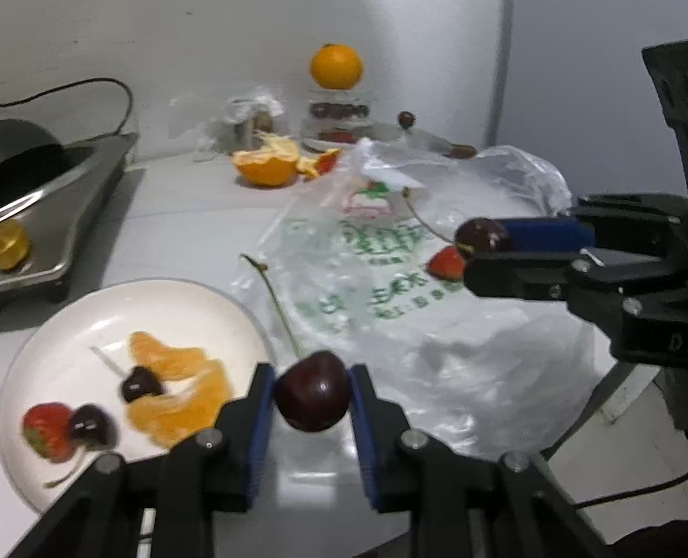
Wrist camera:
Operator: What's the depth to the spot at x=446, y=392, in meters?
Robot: 0.209 meters
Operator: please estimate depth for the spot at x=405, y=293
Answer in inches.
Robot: 11.6 inches
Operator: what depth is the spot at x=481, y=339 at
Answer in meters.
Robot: 0.256 meters
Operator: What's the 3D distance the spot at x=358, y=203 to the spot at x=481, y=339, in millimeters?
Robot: 173 millimeters
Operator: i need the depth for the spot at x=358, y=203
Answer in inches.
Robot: 13.1 inches
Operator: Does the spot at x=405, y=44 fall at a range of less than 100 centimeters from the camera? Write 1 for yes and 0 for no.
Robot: 1
